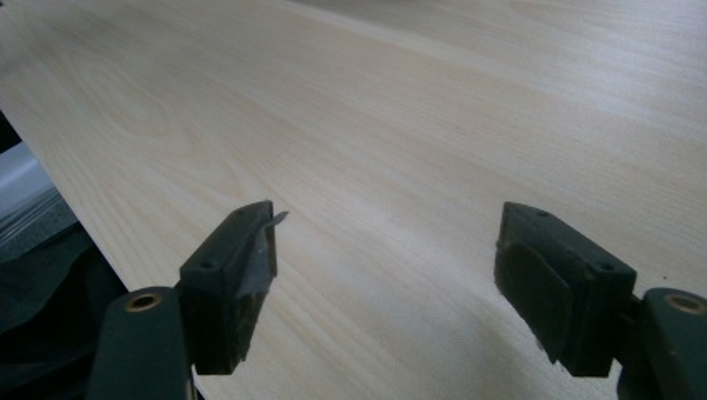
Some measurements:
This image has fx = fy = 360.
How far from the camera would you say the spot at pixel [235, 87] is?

22.7 cm.

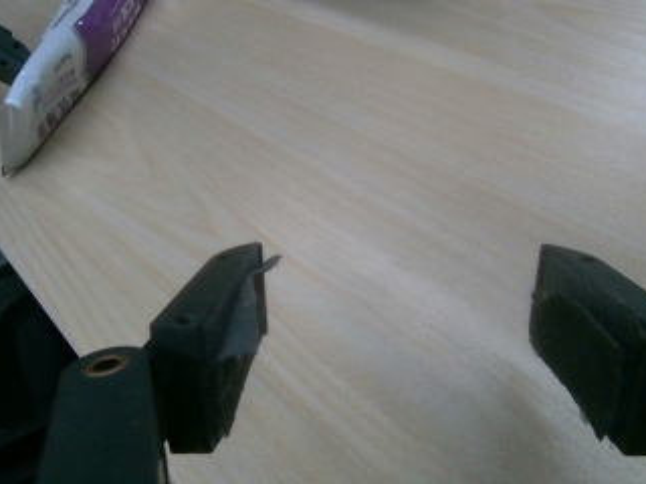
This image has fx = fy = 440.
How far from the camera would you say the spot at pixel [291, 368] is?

14.0 cm.

